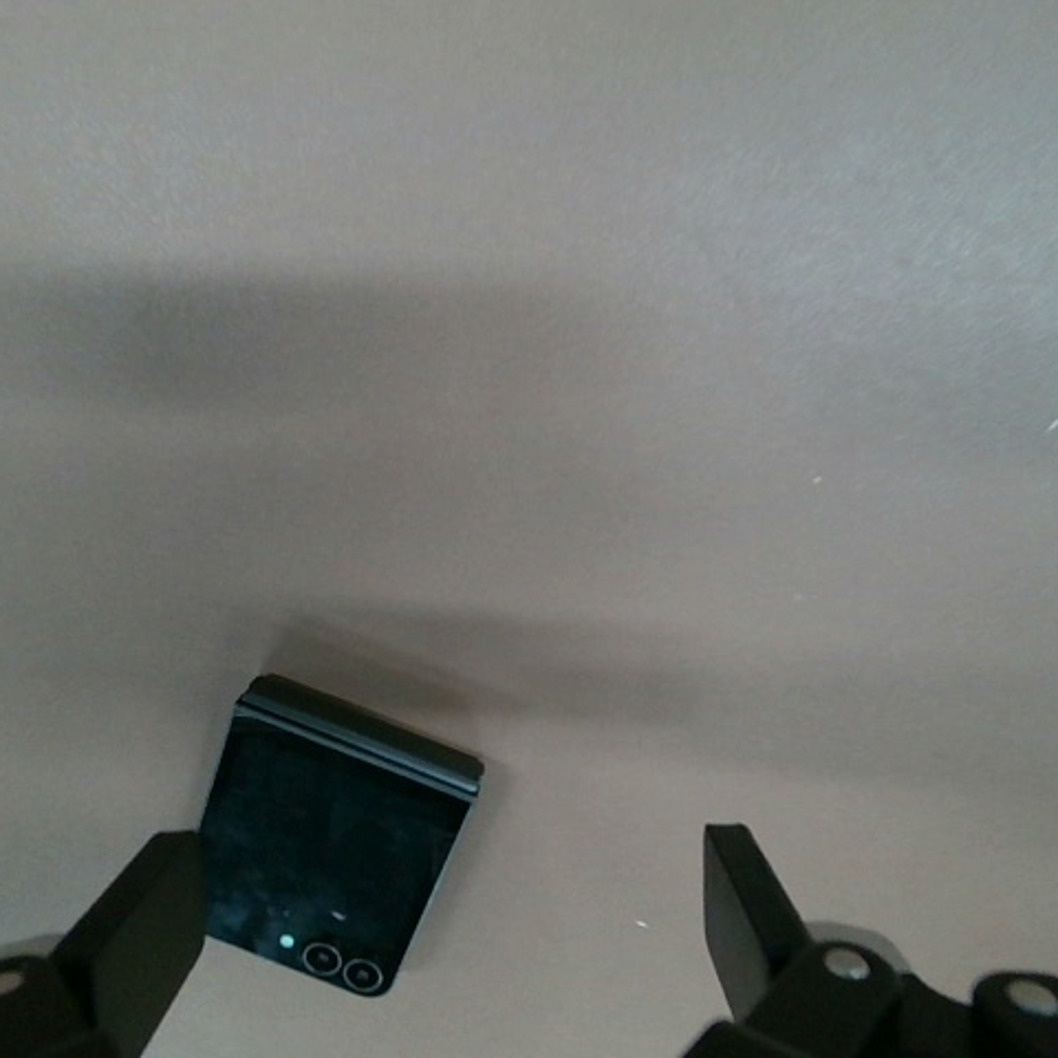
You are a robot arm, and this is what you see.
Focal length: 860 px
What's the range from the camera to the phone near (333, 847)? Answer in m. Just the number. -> 0.24
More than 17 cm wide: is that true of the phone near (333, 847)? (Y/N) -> N
